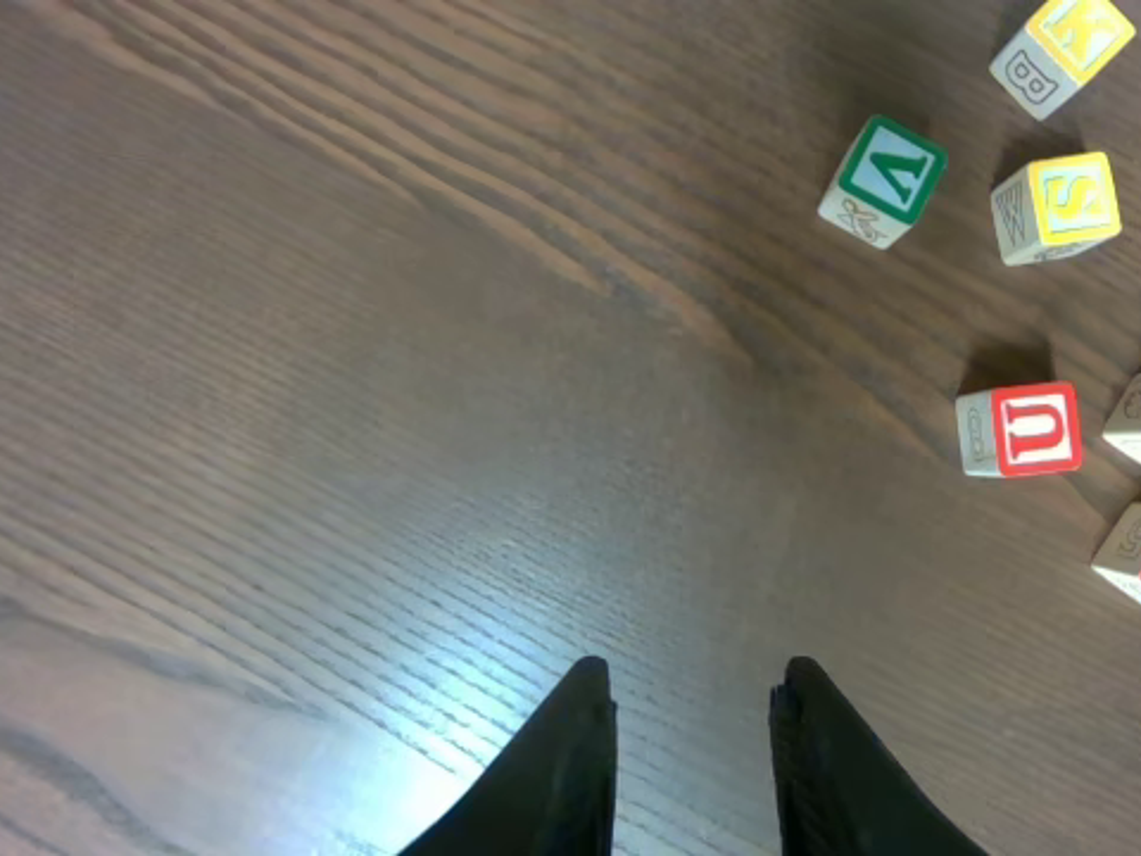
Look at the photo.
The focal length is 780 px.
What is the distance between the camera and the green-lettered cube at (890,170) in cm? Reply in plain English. Maybe 26.3 cm.
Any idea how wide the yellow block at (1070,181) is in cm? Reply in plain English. 2.8 cm or so.
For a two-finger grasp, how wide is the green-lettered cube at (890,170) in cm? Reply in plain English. It measures about 3.2 cm.
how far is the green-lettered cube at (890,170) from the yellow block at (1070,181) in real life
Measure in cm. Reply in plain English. Close to 6.4 cm.
